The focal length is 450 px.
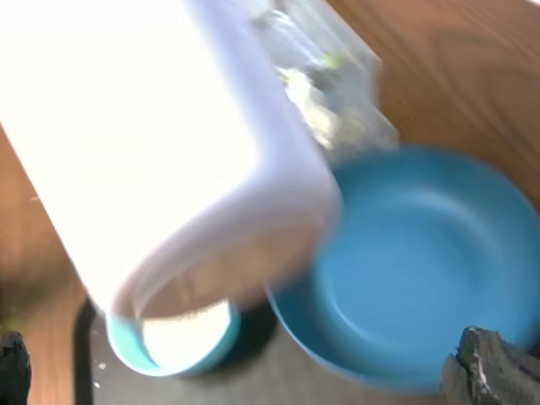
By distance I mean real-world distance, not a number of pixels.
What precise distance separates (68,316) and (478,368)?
471 millimetres

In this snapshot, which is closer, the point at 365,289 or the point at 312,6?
the point at 365,289

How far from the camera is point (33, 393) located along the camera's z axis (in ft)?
1.40

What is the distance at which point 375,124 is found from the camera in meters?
0.45

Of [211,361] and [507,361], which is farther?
[211,361]

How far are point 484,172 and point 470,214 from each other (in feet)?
0.12

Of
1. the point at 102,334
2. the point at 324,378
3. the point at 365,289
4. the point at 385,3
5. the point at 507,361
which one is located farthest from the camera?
the point at 385,3

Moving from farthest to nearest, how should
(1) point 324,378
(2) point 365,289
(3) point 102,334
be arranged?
(3) point 102,334, (2) point 365,289, (1) point 324,378

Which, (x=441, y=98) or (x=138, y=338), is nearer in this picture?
(x=138, y=338)

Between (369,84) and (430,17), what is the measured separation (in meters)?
0.22

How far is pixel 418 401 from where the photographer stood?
32.7 centimetres

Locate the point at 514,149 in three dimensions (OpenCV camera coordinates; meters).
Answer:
(0.221, -0.048, 0.425)

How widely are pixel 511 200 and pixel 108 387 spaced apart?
1.237 feet

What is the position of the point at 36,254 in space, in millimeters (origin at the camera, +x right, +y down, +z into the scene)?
(-294, 65, 537)

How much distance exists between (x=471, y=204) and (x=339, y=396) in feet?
0.61

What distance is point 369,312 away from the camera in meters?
0.37

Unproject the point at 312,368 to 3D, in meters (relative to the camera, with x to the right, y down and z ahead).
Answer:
(0.033, 0.134, 0.362)

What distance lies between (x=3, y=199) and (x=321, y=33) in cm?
50.2

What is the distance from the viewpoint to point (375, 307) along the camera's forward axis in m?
0.37

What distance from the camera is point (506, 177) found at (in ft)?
1.35

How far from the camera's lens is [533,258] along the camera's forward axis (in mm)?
319

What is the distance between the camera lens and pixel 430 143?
0.46 m

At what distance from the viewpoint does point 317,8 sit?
501mm
